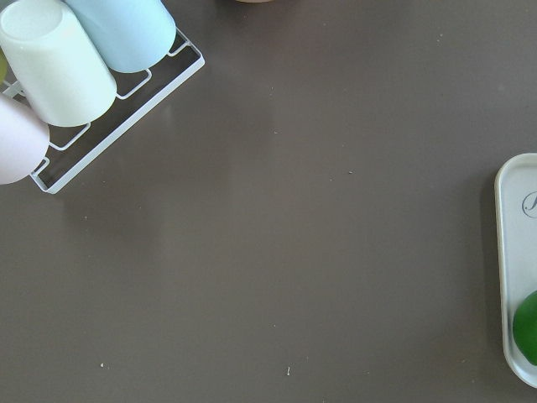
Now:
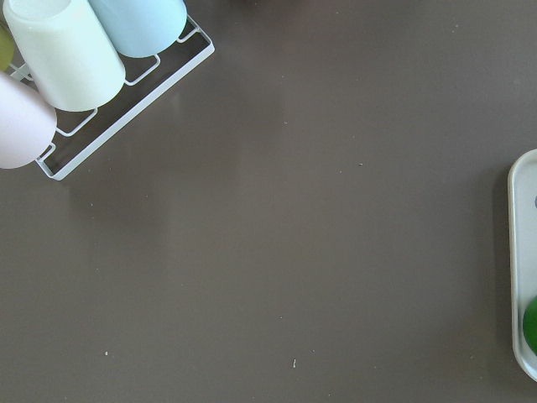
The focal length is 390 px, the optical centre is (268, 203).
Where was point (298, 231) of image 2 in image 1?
[290, 239]
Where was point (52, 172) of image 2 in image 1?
[46, 186]
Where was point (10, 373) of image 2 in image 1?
[7, 386]
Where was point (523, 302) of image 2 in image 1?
[512, 305]
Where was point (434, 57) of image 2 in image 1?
[420, 66]
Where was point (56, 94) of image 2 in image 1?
[49, 111]
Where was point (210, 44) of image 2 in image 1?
[200, 57]
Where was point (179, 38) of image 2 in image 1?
[169, 52]
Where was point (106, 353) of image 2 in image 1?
[102, 365]
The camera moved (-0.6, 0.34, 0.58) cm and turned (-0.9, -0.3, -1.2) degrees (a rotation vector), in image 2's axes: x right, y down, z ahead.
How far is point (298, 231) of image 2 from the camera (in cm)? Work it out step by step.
Same point in image 1: (290, 239)
Lens distortion: small
Corrected for the turn = (290, 239) rotated by (0.9, 0.3, 1.2) degrees = (291, 233)
Parallax in x = 291 - 298 = -7 px, too small to triangulate
Depth by eye ≈ 39.5 cm
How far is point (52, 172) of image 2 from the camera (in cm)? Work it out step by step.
Same point in image 1: (46, 186)
Lens distortion: small
Corrected for the turn = (46, 186) rotated by (0.9, 0.3, 1.2) degrees = (49, 175)
Parallax in x = 49 - 52 = -3 px, too small to triangulate
Depth by eye ≈ 42.4 cm
